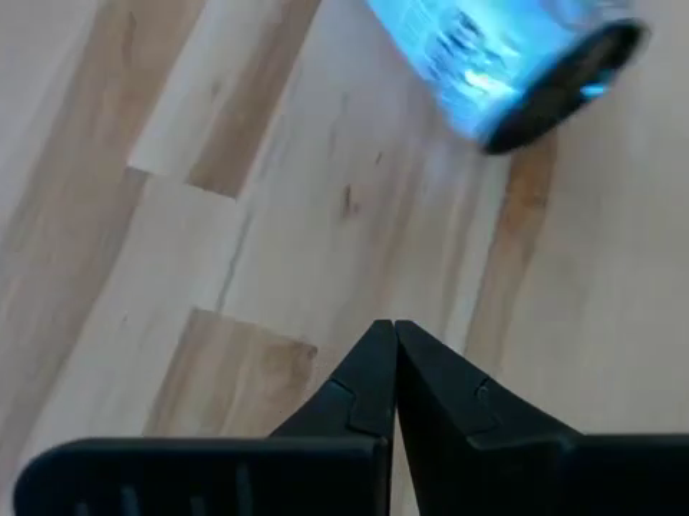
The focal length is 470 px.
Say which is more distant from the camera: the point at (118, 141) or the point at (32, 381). the point at (118, 141)
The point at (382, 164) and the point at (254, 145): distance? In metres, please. 0.047 meters
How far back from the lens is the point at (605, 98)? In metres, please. 0.171 meters
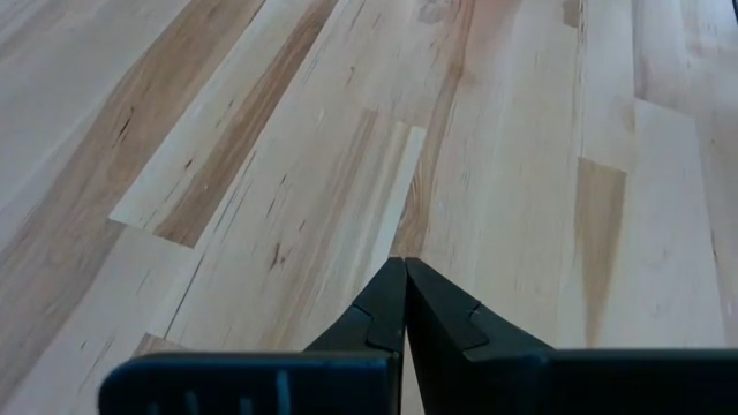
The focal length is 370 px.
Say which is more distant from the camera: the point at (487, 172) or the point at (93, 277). the point at (487, 172)
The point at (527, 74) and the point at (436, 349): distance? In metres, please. 0.240 meters
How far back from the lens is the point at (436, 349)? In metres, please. 0.072 meters
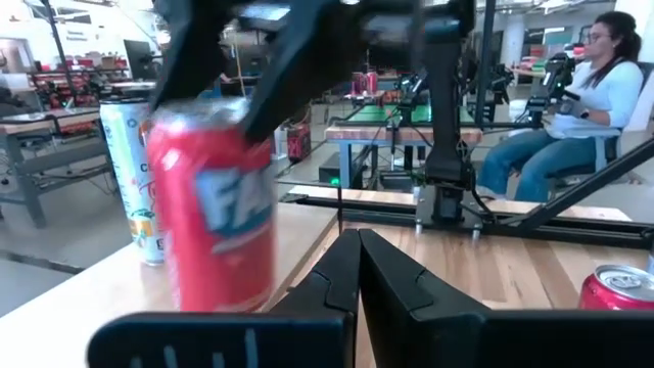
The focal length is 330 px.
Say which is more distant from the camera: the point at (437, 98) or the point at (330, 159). the point at (330, 159)
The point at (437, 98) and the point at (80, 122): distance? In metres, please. 3.530 meters
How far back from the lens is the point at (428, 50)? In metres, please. 0.489 meters
